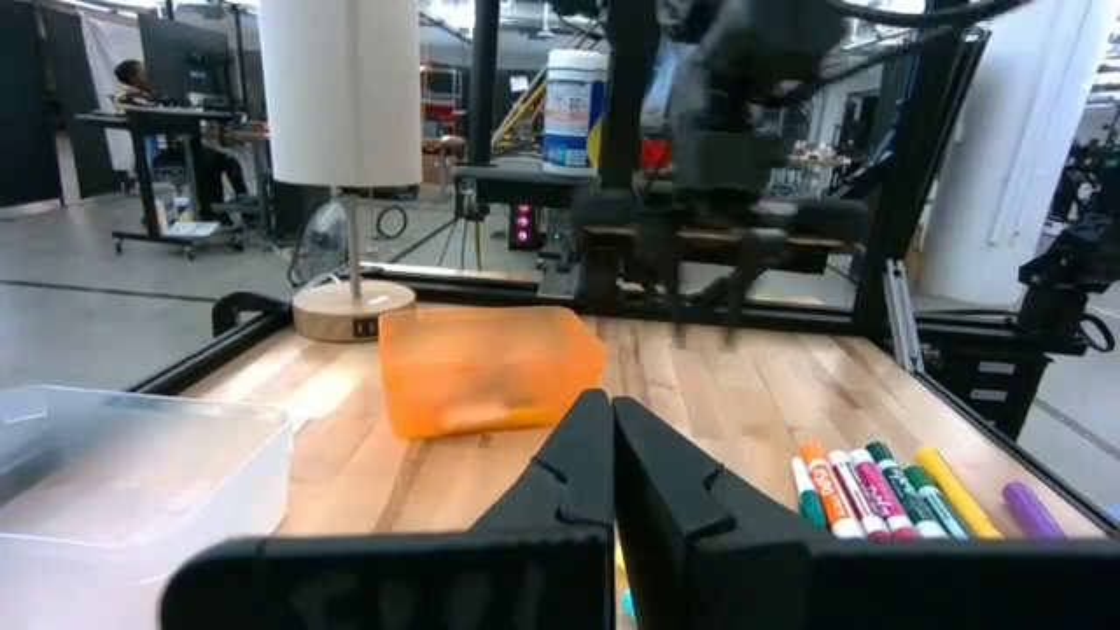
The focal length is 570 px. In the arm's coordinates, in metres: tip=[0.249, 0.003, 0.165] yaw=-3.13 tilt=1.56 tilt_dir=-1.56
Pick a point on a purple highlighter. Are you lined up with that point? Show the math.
Purple highlighter: at (1033, 517)
Where the gripper would land, going straight down: below the picture
Error right in the picture ≈ 0.283 m
Error up in the picture ≈ 0.181 m
Picture right, in the arm's axes = (cos(yaw), sin(yaw)) = (cos(-3.13), sin(-3.13)) = (-1.000, -0.012)
Picture up, in the arm's axes = (-sin(yaw), cos(yaw)) = (0.012, -1.000)
Move = error right × picture right + error up × picture up = 0.283 × (-1.000, -0.012) + 0.181 × (0.012, -1.000) = (-0.281, -0.184) m
Target = tip + move = (0.249, 0.003) + (-0.281, -0.184) = (-0.032, -0.181) m
Length of the move = √((-0.281)² + (-0.184)²) = 0.336 m
Lined up (within 0.02 m)? 0.336 ≥ 0.02, so no
